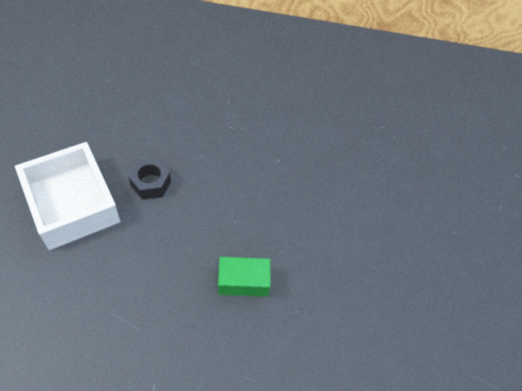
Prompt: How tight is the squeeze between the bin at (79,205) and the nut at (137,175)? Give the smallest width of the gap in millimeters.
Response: 21 mm

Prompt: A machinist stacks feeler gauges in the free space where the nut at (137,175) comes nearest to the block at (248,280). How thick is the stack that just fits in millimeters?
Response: 87 mm

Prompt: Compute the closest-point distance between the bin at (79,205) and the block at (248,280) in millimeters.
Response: 97 mm

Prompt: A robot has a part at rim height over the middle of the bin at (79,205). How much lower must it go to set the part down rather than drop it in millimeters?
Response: 24 mm

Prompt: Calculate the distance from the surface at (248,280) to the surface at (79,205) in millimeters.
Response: 166 mm

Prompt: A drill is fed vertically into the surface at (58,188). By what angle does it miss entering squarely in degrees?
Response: 0°

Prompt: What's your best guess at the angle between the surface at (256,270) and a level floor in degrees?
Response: 0°

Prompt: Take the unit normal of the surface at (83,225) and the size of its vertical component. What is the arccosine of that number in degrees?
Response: 90°

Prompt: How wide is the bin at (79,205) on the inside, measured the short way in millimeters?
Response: 53 mm

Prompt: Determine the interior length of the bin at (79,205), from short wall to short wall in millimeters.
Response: 64 mm

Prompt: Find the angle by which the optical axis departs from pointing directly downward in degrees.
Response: 33°

